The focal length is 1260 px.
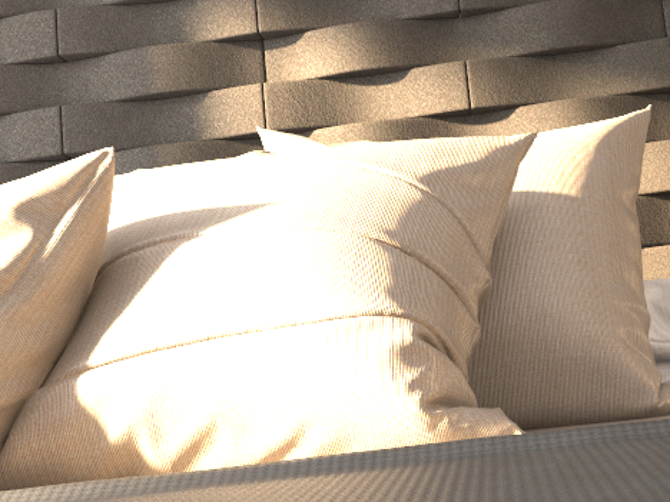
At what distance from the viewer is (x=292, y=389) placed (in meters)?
1.33

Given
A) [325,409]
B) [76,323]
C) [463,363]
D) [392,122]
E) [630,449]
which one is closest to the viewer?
[630,449]

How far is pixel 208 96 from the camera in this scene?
8.19ft

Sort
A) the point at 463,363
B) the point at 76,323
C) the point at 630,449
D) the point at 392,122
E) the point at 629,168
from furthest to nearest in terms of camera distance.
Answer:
1. the point at 392,122
2. the point at 629,168
3. the point at 76,323
4. the point at 463,363
5. the point at 630,449

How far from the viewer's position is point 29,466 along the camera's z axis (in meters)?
1.40

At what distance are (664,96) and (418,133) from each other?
0.49 m

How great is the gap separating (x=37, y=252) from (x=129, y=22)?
4.00ft

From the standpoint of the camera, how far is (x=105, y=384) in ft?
4.53

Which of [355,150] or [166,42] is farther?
[166,42]

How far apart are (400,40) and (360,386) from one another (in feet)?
4.15

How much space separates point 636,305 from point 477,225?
30 centimetres

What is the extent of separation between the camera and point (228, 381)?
1.35m

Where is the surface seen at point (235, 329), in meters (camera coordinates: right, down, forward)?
(-0.10, 0.08, 1.36)

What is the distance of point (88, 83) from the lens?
8.35ft

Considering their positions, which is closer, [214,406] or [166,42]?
[214,406]

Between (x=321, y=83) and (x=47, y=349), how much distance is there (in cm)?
116

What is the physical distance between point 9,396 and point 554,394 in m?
0.66

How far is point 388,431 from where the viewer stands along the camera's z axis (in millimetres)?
1310

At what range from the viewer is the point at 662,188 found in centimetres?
235

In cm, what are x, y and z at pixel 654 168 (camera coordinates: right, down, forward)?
(61, -16, 236)

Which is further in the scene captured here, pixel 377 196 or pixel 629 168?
pixel 629 168

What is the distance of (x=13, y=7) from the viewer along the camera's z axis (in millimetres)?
2564

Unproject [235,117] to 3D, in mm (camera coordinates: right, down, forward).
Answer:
(-193, -261, 2471)
